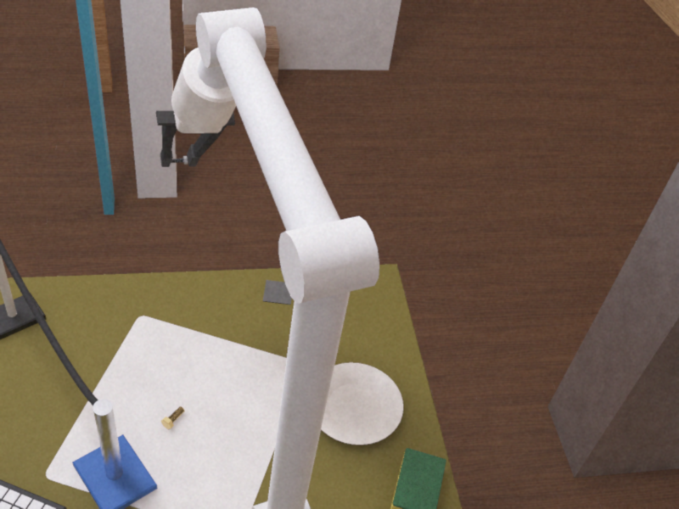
Query: If I'm looking through this camera, how far away is the bolt @ [172, 418]? A rough figure will do. Reply in plain English.
Result: In camera coordinates, the bolt @ [172, 418] has a depth of 1.3 m.
Query: What's the depth to the tile @ [277, 293]? A rough figure will do. Reply in plain English.
Result: The depth at the tile @ [277, 293] is 1.5 m.
Query: Give me the depth of the plate @ [361, 405]. A rough figure will do. Reply in plain English.
Result: The range from the camera to the plate @ [361, 405] is 1.3 m.
